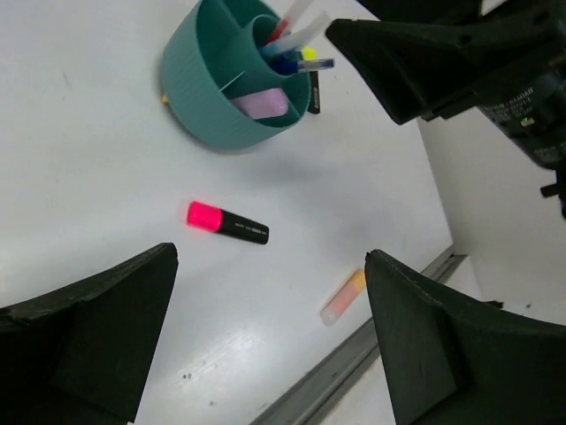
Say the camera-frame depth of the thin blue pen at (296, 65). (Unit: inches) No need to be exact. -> 13
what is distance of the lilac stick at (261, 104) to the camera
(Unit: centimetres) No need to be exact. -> 29
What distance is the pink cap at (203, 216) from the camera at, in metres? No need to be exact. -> 0.36
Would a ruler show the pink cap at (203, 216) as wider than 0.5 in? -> yes
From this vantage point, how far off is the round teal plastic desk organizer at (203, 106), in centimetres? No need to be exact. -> 33
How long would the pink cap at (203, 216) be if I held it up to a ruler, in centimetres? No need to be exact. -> 4
